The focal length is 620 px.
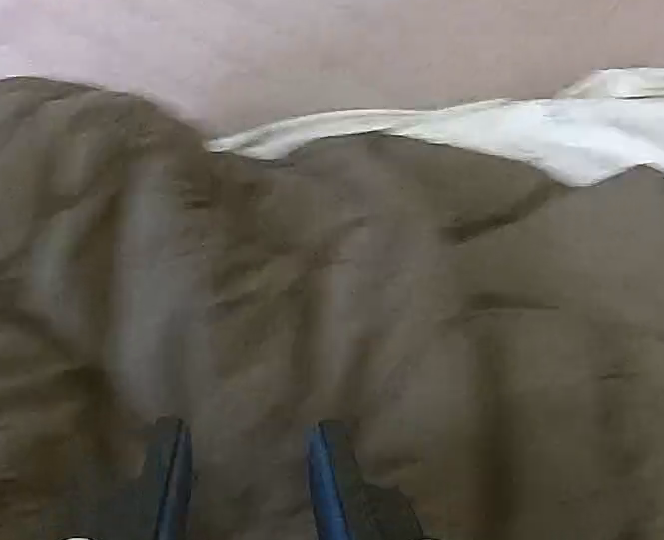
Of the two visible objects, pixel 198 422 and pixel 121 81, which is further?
pixel 121 81

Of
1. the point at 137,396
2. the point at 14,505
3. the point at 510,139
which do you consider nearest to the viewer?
the point at 14,505

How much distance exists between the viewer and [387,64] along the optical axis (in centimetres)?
41.1

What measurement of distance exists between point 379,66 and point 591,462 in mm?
334

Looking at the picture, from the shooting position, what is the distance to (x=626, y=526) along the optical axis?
0.131 m

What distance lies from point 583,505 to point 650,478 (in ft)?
0.089

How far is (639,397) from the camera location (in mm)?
157

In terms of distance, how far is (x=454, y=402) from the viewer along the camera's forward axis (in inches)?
5.70

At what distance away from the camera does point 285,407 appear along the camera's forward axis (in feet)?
0.478

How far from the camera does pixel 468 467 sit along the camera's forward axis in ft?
0.444

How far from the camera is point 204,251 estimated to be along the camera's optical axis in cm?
17.2

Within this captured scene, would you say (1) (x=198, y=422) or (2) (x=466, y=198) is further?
(2) (x=466, y=198)

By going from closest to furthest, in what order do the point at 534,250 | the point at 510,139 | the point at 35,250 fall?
1. the point at 35,250
2. the point at 534,250
3. the point at 510,139

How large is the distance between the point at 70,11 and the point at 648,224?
0.406 meters

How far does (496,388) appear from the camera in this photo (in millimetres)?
153

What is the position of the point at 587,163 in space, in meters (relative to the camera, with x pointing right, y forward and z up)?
(0.158, 0.350, 0.064)

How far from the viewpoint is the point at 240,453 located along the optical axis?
0.465ft

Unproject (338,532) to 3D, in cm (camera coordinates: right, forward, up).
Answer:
(0.2, 8.6, -3.9)

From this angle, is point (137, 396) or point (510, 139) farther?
point (510, 139)

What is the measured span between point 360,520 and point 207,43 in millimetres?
383

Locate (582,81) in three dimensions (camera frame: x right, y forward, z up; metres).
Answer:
(0.191, 0.418, 0.139)

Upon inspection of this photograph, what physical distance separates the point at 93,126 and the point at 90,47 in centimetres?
24.5

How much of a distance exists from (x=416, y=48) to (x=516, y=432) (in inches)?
12.95
